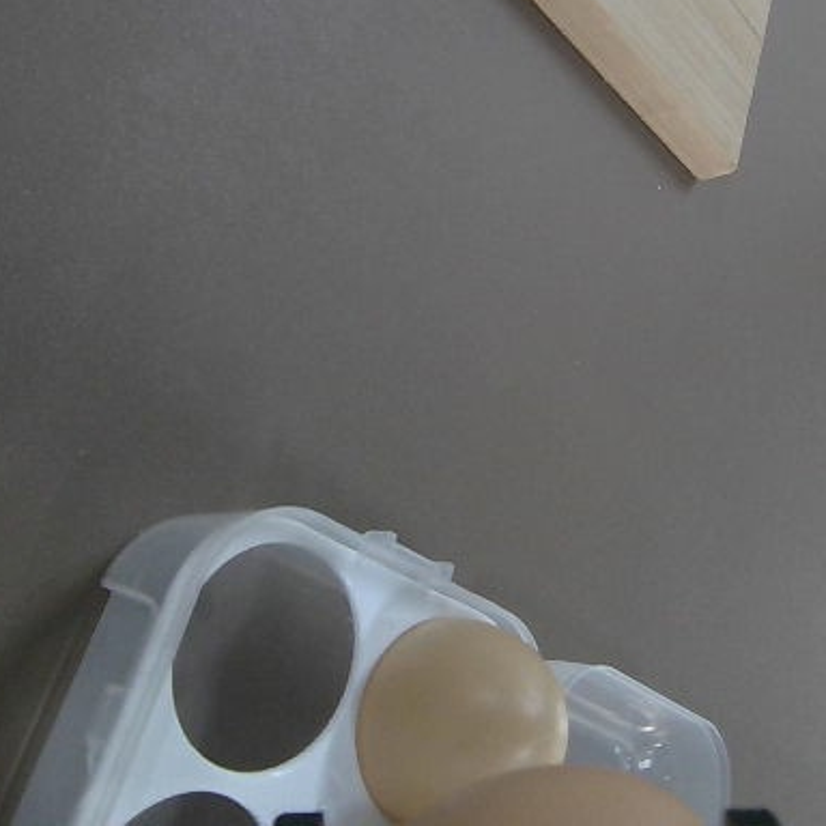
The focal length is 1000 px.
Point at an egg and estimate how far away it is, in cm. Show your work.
Pixel: (463, 706)
Edges: (358, 742), (550, 671)
Apparent size = sqrt((550 - 358)^2 + (742 - 671)^2) = 205 px
Actual size ≈ 4.1 cm
Distance from the camera = focal length * actual size / apparent size = 1000 * 4.1 / 205 = 20.0 cm
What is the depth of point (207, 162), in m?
0.231
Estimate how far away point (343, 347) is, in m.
0.252
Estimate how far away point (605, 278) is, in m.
0.334
